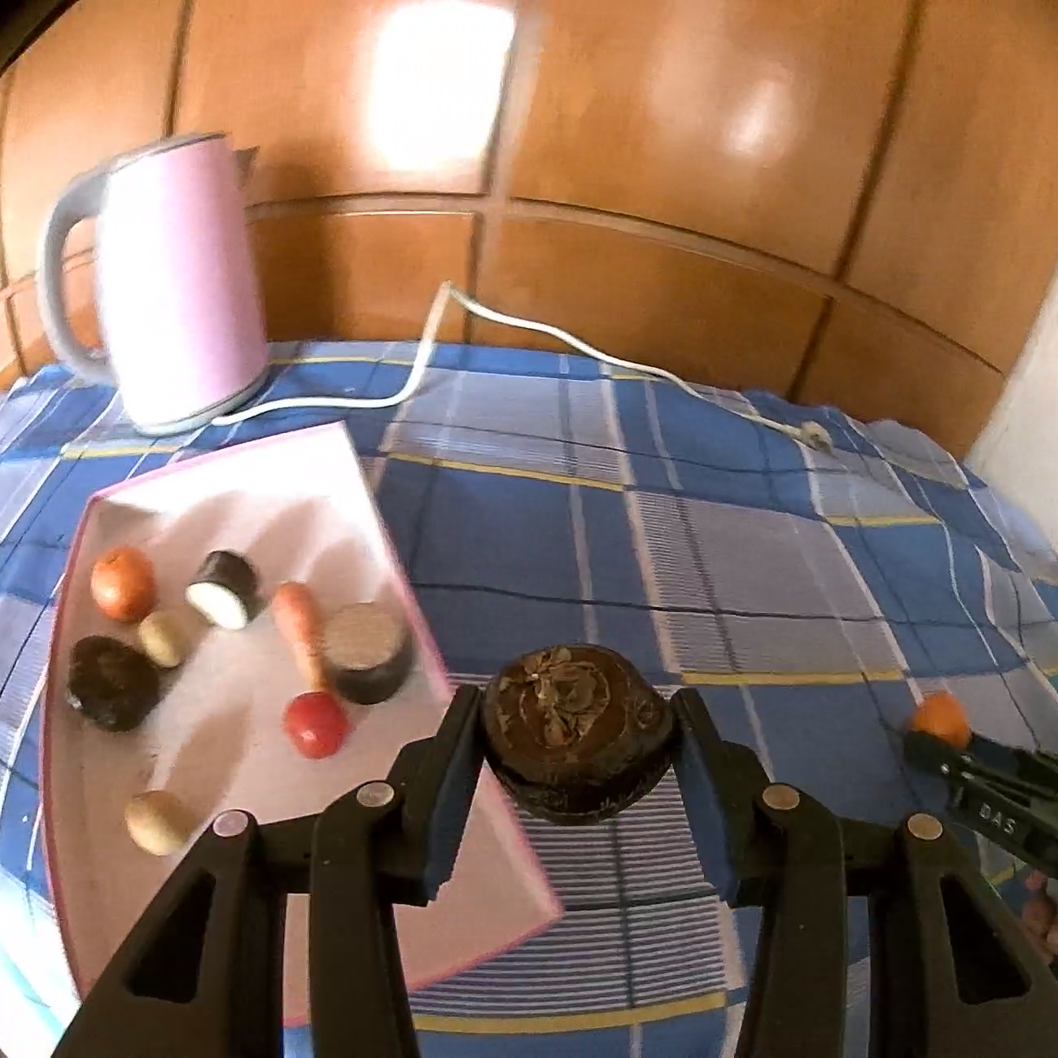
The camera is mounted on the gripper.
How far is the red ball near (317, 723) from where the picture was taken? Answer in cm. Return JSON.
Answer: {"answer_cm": 16.1}
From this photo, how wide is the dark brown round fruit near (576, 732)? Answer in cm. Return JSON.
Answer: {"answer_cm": 3.7}
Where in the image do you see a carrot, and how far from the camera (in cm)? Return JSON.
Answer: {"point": [299, 631], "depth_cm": 19.3}
